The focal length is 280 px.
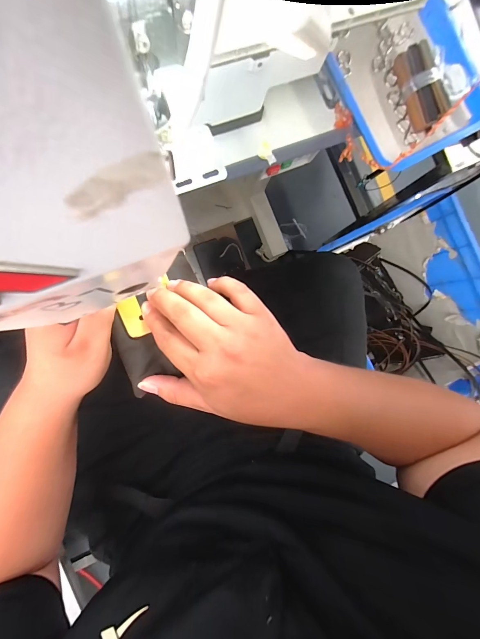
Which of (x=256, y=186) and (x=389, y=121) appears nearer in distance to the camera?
(x=389, y=121)

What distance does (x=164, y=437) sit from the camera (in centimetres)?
43.2

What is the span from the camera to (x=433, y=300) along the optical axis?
104.8cm

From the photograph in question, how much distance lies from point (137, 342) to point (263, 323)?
11.3 centimetres

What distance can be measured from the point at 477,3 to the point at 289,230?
0.690 m

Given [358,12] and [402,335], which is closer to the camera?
[358,12]

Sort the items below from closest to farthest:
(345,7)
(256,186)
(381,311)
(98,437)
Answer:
(345,7)
(98,437)
(256,186)
(381,311)

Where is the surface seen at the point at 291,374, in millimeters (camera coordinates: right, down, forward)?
(41, 44, 225)

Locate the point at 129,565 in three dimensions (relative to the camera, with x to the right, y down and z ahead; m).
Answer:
(-0.107, 0.238, 0.268)

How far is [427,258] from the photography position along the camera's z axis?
3.267ft

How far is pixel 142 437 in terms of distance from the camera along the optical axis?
432 mm

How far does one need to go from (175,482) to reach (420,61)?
70.8 centimetres

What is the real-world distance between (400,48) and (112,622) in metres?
0.774

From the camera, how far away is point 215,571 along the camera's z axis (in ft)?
0.762

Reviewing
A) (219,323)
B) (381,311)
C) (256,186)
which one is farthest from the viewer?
(381,311)

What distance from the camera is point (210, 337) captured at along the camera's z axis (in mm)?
207

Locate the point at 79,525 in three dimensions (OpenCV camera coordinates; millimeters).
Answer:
(-232, 298, 401)

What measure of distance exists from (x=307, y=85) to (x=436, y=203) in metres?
0.681

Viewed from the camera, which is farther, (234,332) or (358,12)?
(358,12)

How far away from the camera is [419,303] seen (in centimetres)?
110.8

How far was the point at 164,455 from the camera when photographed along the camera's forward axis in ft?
1.373

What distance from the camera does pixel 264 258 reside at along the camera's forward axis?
3.608 feet

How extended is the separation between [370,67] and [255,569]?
0.656 metres
